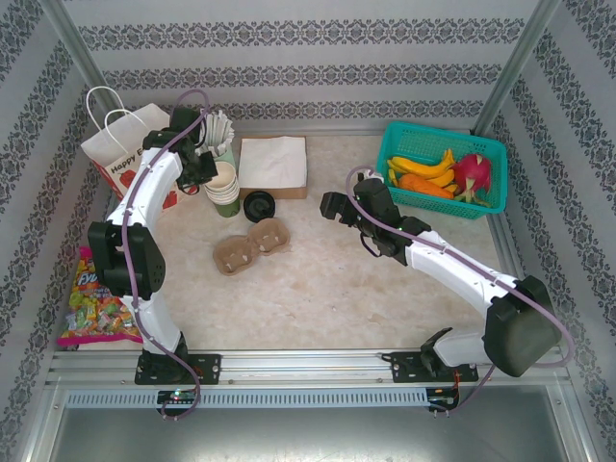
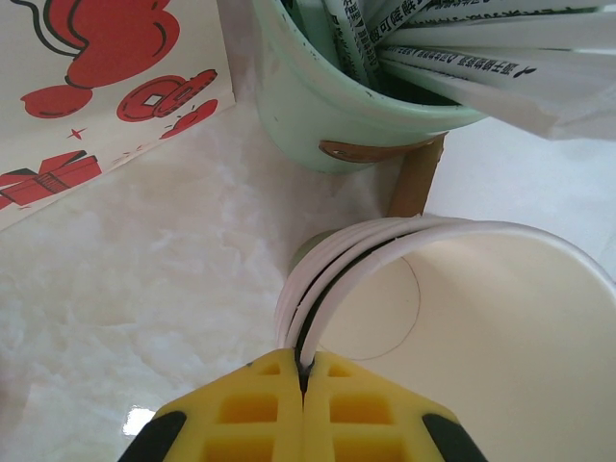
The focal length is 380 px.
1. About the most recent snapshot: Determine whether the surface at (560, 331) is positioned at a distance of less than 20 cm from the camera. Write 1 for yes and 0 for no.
1
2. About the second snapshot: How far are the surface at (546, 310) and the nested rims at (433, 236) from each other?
5.5 cm.
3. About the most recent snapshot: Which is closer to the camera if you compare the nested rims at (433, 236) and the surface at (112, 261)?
The nested rims at (433, 236).
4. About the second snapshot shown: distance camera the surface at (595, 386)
10.1 cm.
